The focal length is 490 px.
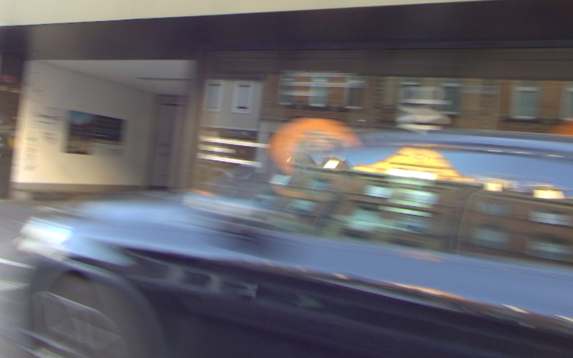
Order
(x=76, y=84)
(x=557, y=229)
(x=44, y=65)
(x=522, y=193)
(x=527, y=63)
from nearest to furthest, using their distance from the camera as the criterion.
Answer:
(x=557, y=229) → (x=522, y=193) → (x=527, y=63) → (x=44, y=65) → (x=76, y=84)

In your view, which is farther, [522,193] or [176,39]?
[176,39]

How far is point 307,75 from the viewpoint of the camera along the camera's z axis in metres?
7.39

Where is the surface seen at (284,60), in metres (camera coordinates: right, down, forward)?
(-0.05, -1.59, 6.86)

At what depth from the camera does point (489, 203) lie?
1.86 m

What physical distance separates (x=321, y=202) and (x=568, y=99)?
5.39 m

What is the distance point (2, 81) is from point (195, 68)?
489 cm

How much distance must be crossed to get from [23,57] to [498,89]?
8889 millimetres

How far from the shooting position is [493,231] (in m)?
1.84

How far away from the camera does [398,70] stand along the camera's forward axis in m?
6.85

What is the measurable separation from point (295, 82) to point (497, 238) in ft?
21.7

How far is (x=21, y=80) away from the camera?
32.2 ft

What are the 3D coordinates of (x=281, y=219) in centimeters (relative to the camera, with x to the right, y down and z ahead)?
(-4, 20, 255)

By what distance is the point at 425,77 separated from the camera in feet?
22.3

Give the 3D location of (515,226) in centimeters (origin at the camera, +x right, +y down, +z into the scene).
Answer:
(79, 16, 184)

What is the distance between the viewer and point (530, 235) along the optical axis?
1782 millimetres

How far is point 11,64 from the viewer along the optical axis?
9.59m

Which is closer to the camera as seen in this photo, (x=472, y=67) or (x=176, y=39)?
(x=472, y=67)

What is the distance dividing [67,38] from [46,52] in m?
0.75

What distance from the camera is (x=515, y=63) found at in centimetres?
592

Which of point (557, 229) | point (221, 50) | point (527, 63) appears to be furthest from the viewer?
point (221, 50)

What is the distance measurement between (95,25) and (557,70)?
18.6ft

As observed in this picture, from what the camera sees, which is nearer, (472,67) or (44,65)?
(472,67)
